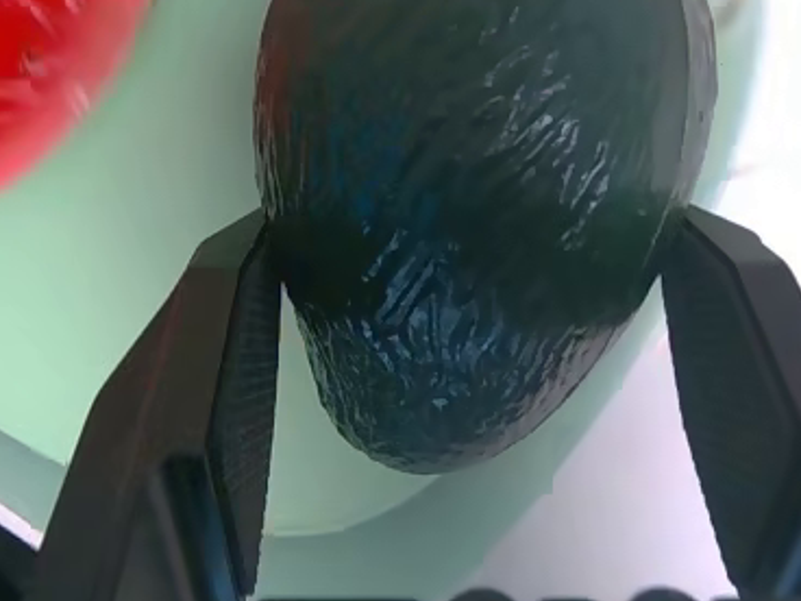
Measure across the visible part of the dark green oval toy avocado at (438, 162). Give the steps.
Real span ≈ 6.2 cm
Opposite edges: (268, 224), (715, 63)
Apparent span = √((715 - 268)² + (224 - 63)²) = 475 px
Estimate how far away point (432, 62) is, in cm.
9.6
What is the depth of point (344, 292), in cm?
10.8
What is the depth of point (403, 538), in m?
0.202
